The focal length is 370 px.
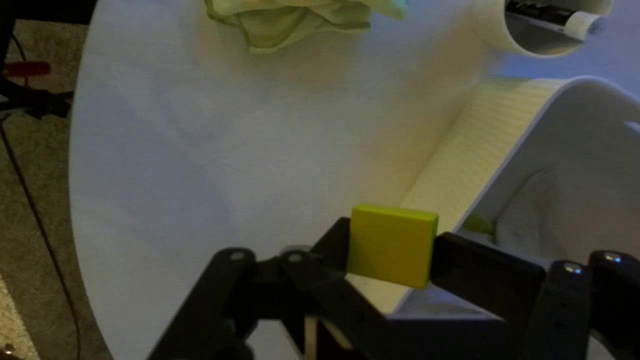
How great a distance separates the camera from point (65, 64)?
115.3cm

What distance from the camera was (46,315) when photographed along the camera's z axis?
153.7 centimetres

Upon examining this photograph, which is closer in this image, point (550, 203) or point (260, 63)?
point (260, 63)

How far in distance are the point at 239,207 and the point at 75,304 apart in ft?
4.769

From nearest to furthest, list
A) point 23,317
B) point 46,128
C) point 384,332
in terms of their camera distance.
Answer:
point 384,332 < point 46,128 < point 23,317

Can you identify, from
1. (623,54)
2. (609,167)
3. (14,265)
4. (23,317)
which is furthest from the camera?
(23,317)

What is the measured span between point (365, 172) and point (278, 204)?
117mm

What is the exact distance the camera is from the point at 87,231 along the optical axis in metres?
0.499

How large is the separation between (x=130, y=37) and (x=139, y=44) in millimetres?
11

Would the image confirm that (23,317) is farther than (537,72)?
Yes

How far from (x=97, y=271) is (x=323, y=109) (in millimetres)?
399

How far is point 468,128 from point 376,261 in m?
0.277

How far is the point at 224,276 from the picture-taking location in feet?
0.358

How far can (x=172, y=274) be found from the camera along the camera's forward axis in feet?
1.699

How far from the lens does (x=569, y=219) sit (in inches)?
17.62

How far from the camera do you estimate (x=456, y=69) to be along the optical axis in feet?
1.304

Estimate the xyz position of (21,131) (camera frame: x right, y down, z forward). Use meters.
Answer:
(-1.015, -0.172, 1.244)

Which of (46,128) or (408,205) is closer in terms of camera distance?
(408,205)

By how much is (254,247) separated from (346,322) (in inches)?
16.50

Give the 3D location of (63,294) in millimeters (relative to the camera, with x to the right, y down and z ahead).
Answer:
(-1047, 455, 1491)

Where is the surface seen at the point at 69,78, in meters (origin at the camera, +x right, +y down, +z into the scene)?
(-0.802, -0.330, 1.167)

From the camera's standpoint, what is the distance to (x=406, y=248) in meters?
0.140

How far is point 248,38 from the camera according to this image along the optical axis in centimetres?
38.7
